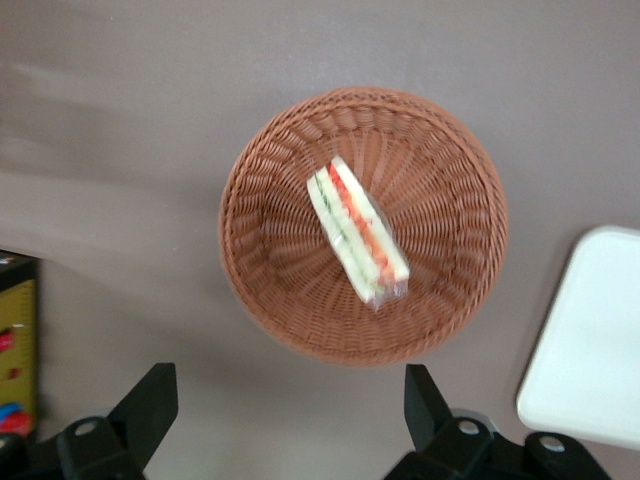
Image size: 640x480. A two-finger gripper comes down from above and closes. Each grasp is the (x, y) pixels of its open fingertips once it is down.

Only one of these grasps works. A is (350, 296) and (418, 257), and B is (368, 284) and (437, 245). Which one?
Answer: A

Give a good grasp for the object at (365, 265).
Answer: [[342, 287], [401, 228]]

